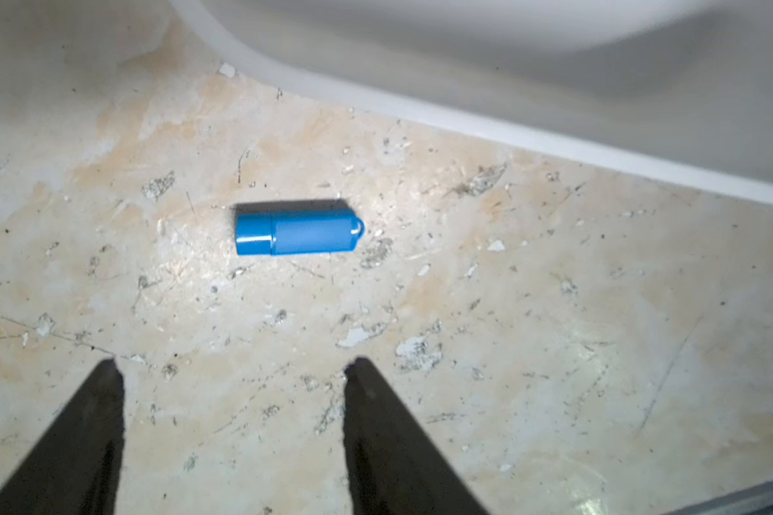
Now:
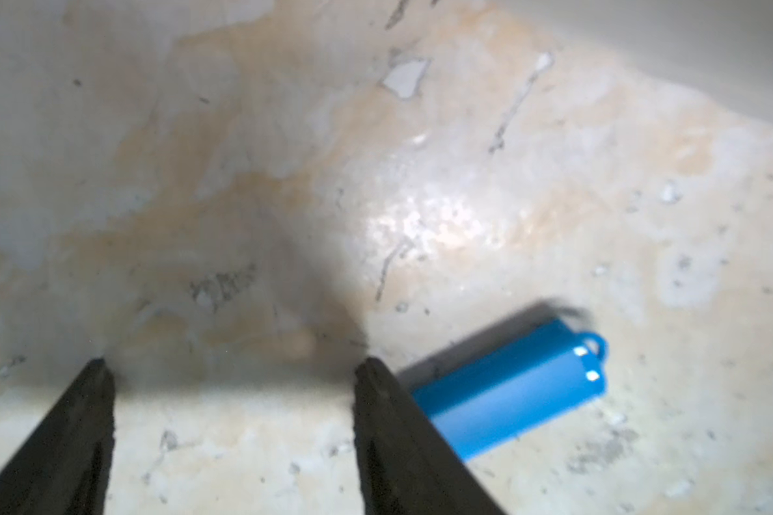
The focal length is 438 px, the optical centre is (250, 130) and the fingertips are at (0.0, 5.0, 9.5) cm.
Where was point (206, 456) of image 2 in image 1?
[164, 289]
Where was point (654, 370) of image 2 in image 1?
[389, 201]
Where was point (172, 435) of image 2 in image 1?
[144, 278]
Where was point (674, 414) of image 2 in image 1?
[407, 225]
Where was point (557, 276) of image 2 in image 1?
[326, 157]
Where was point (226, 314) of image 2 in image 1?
[163, 201]
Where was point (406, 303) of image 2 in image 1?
[254, 182]
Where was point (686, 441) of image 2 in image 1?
[418, 240]
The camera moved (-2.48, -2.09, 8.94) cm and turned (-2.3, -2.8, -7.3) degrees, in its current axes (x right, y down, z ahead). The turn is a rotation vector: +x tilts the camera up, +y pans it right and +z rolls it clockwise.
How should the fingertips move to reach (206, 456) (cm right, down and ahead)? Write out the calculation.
Same point in image 1: (164, 289)
Lens distortion: small
Without the rotation = (164, 289) rotated by (2.3, 2.8, 7.3) degrees = (169, 258)
Parallax in y = 258 - 456 = -198 px
Pixels from centre = 258 - 130 = 128 px
Depth = (focal length × move down - pixels from centre × move ahead) / parallax = (438 × (-2.09) - 128 × 8.94) / (-198) = (-915.42 - 1144.32) / (-198) = -2059.74 / (-198) = 10.4 cm
Right of the camera ≈ -1.0 cm
Down from the camera ≈ 7.3 cm
From the fingertips = (right, down, depth) - fingertips = (-1.0, 7.3, 10.4) - (0.0, 5.0, 9.5) = (-1.0, 2.3, 0.9) cm
Would the fingertips close on that exact spot? no
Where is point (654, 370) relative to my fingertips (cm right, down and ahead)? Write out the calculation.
Same point in image 1: (389, 201)
Lens distortion: small
Without the rotation = (389, 201) rotated by (2.3, 2.8, 7.3) degrees = (403, 203)
Parallax in x = 403 - 654 = -251 px
Pixels from centre = 403 - 250 = 153 px
Depth = (focal length × move right - pixels from centre × move ahead) / parallax = (438 × (-2.48) - 153 × 8.94) / (-251) = (-1086.24 - 1367.82) / (-251) = -2454.06 / (-251) = 9.8 cm
Right of the camera ≈ 9.1 cm
Down from the camera ≈ 5.1 cm
From the fingertips = (right, down, depth) - fingertips = (9.1, 5.1, 9.8) - (0.0, 5.0, 9.5) = (9.1, 0.1, 0.3) cm
Would the fingertips close on that exact spot? no
